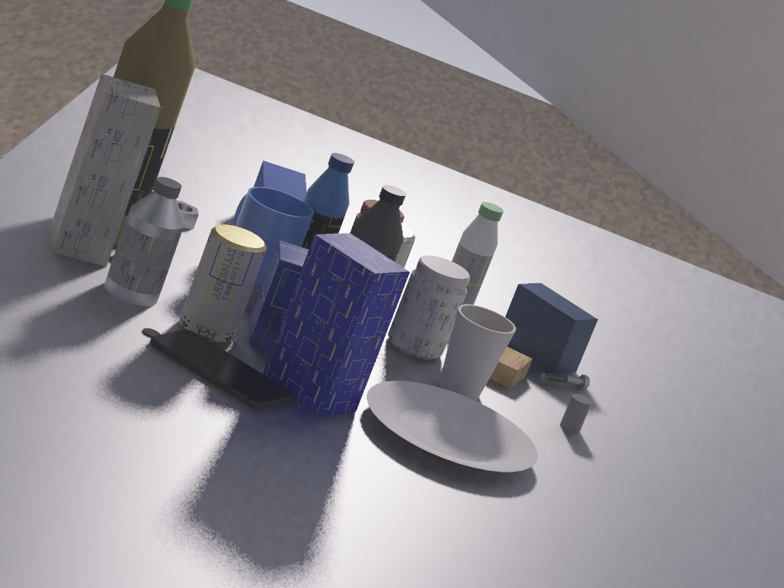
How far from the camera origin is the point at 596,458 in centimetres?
301.0

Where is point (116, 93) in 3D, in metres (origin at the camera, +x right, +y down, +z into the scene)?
(-0.314, -0.229, 2.943)

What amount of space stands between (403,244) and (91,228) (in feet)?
1.295

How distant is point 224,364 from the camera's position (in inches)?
112.14

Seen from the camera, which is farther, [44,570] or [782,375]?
[782,375]

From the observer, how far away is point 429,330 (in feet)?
10.125

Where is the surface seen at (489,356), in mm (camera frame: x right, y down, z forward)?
(114, 73, 3011)

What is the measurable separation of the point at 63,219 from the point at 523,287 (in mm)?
611

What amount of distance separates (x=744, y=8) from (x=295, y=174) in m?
3.763

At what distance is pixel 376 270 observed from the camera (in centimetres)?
278.3

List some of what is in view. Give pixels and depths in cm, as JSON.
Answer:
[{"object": "jar", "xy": [429, 308], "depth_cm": 307.6}, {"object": "box", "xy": [104, 170], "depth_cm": 296.9}]

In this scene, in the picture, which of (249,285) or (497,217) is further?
(497,217)

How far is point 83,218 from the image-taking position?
2.988 m

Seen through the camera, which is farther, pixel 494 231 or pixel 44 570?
pixel 494 231

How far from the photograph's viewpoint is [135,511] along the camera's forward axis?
2.458 meters

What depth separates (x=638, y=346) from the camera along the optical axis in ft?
11.287

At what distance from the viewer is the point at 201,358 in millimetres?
2841

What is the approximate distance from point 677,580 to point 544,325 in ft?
1.797
